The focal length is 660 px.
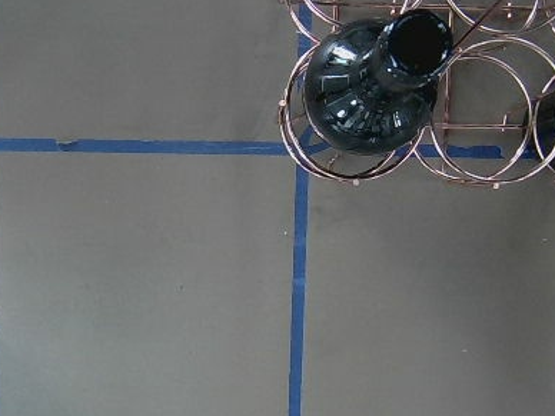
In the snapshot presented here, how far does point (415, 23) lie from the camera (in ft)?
0.852

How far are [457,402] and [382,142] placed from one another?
273mm

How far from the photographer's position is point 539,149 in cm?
46.2

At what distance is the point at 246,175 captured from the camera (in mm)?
515

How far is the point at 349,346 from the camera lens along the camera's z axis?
525mm

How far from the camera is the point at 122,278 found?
1.695ft

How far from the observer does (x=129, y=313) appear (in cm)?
51.8

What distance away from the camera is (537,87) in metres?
0.517

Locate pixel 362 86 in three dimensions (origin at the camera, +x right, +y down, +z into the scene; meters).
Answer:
(0.042, -0.060, 0.333)

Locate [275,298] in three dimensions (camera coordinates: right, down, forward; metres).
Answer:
(-0.002, 0.072, 0.521)

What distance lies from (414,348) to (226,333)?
0.494ft

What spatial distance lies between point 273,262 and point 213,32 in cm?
18.1

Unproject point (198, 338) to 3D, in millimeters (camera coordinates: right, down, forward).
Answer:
(-63, 104, 521)

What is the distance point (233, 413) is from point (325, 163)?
214 millimetres

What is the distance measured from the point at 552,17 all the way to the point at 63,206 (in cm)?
38.7

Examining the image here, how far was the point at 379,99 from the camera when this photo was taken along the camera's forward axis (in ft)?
1.104

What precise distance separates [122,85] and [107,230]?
11.2cm

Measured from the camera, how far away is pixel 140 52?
1.666ft
